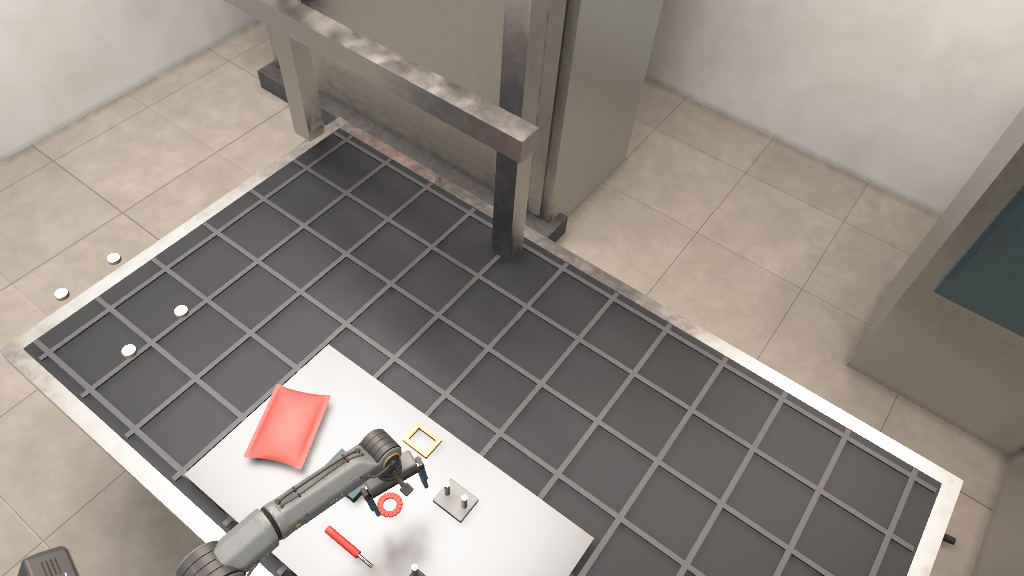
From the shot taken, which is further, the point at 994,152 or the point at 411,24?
the point at 411,24

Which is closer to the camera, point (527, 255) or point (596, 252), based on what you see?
point (527, 255)

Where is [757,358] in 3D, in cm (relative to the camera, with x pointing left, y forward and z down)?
(-115.3, 342.2, 33.1)

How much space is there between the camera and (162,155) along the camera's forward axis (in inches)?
158.20

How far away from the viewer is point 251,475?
2.023 meters

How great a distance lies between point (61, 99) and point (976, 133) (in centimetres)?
485.4

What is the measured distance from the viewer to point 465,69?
336.6 centimetres

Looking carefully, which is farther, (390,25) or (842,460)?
(390,25)

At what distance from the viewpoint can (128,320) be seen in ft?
7.666

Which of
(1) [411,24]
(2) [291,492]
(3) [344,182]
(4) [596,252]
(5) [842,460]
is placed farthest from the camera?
(4) [596,252]

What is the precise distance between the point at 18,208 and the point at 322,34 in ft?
8.794

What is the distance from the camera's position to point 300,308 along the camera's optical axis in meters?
2.414

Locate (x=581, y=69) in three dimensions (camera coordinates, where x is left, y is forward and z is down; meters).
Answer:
(-0.293, 3.066, -0.920)

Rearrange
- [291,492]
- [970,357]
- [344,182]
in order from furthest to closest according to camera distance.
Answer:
[970,357]
[344,182]
[291,492]

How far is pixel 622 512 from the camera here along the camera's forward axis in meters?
2.043

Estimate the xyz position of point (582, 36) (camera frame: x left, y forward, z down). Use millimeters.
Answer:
(-282, 2910, -1005)

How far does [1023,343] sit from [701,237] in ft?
4.985

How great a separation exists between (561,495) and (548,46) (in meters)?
1.798

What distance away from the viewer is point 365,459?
162.0cm

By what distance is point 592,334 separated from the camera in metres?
2.418

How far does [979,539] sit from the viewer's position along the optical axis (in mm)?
2945

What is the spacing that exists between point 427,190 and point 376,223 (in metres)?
0.247

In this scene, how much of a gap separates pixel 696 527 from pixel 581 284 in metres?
0.893
